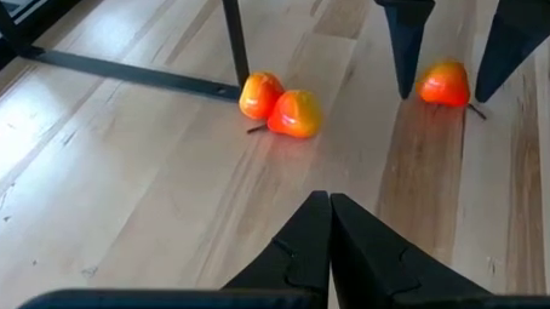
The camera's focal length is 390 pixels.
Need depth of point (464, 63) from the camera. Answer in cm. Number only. 28.3
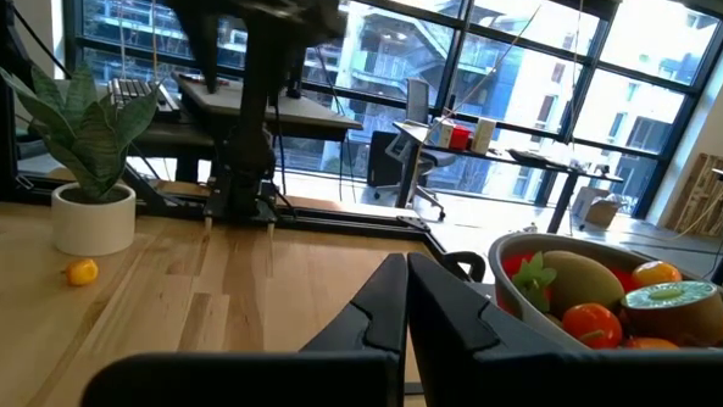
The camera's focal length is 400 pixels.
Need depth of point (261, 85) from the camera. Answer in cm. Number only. 61.5
